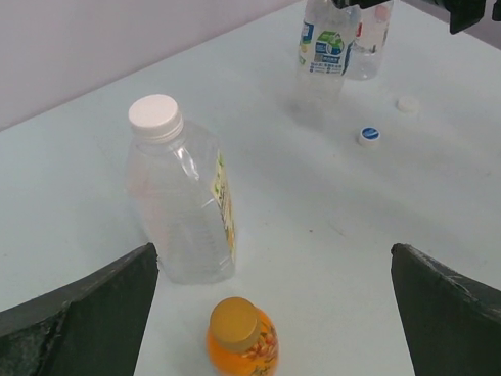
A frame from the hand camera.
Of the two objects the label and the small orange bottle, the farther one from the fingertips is the label.
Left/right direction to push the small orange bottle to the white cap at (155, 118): left.
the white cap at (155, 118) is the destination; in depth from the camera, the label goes closer
